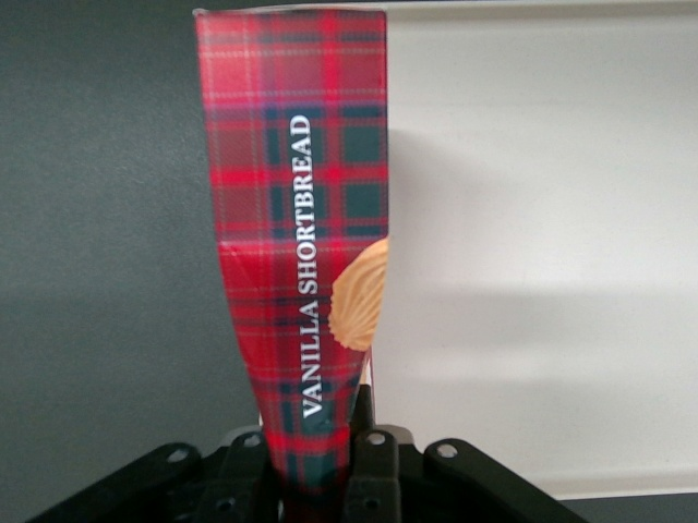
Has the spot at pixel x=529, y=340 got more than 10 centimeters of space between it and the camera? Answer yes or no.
yes
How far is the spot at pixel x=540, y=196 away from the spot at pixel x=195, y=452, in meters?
roughly 0.207 meters
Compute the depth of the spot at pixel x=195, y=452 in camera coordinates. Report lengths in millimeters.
roughly 113 millimeters
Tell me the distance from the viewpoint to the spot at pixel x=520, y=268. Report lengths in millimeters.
roughly 234 millimeters
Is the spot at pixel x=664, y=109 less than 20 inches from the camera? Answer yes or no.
yes
